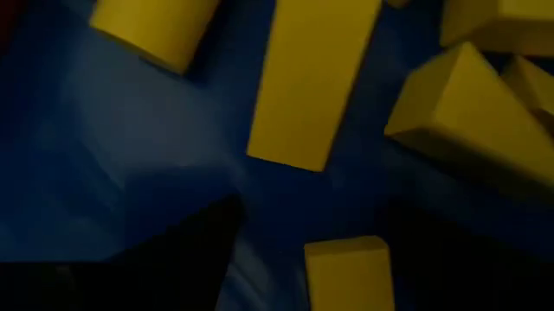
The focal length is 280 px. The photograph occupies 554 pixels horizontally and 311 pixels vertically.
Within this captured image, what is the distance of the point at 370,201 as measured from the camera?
0.103m

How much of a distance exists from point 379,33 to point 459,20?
0.025m

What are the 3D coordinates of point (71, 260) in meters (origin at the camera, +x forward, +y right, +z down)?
(0.102, -0.077, 0.038)

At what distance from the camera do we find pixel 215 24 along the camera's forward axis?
0.333ft

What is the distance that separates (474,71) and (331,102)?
4.0cm

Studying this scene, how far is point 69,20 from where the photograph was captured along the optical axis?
99 mm

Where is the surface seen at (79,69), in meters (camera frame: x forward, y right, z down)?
(0.099, -0.071, -0.031)

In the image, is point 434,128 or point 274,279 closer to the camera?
point 434,128

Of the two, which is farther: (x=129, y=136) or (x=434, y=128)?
(x=129, y=136)

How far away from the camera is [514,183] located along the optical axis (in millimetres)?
88

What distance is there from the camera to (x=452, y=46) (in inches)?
3.87

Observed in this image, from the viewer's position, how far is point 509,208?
10.5cm

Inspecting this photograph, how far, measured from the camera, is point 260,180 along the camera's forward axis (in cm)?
10.2

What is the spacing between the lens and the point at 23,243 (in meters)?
0.100

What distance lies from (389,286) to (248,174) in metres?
0.060

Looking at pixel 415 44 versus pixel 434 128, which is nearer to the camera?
pixel 434 128

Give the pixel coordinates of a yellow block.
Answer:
(351,268)

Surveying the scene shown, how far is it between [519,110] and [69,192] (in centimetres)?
14.7
